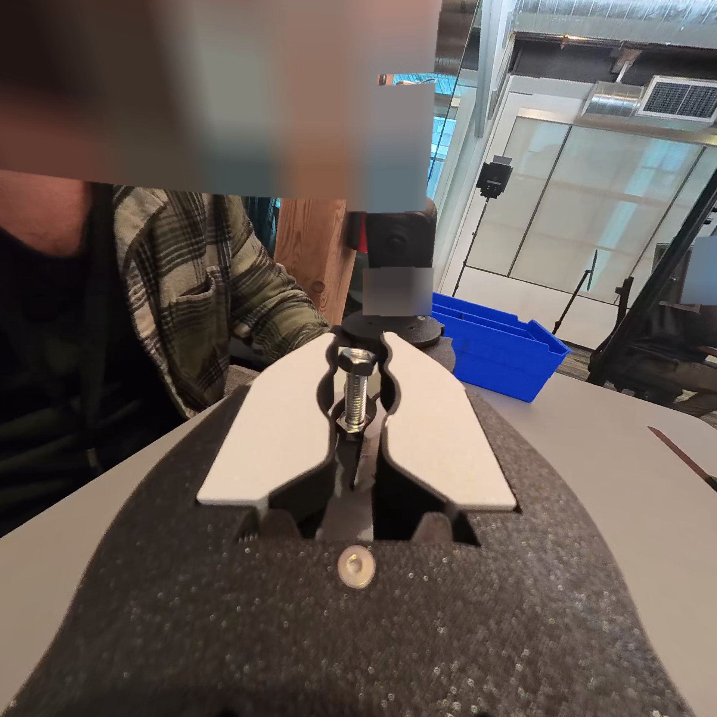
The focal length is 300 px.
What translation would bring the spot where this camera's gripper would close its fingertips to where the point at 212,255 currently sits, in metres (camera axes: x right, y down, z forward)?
(-0.179, -0.116, 0.225)

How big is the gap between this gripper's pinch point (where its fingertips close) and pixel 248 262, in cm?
32.7

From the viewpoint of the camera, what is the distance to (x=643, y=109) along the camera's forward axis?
3.157 meters

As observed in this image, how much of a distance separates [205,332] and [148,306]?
0.263 feet

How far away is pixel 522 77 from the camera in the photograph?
3542 millimetres

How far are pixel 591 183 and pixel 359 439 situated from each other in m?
5.448

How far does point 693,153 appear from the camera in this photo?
3.605m

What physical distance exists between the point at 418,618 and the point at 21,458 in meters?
0.330

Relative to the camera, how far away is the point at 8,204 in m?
0.212

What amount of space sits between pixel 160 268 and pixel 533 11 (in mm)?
3715

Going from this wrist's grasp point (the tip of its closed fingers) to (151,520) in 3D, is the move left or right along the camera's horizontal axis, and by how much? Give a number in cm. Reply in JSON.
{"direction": "left", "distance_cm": 4.0}

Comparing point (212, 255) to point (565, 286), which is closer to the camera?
point (212, 255)

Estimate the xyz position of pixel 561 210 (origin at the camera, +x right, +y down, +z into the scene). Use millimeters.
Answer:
(2817, -2051, 4167)

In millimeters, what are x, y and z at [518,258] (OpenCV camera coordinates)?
(2392, -1491, 4507)

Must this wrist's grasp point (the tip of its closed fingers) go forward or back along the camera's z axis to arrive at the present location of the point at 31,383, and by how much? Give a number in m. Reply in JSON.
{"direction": "forward", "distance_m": 0.088}

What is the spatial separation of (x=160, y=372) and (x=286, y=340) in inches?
5.66

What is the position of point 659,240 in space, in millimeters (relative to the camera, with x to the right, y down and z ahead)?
(3997, -1570, 3997)

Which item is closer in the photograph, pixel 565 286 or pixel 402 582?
pixel 402 582

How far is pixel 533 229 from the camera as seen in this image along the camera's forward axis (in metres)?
4.333

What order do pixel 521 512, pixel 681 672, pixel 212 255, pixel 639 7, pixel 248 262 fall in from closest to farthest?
1. pixel 521 512
2. pixel 681 672
3. pixel 212 255
4. pixel 248 262
5. pixel 639 7

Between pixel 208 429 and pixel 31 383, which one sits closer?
pixel 208 429

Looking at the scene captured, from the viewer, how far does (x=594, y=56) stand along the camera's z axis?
3.168 metres

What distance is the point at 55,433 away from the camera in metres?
0.246

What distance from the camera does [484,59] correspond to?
8.698 ft

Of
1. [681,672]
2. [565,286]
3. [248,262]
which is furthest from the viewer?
[565,286]

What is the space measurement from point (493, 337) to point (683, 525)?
0.285m

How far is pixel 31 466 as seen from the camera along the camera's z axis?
0.237 metres
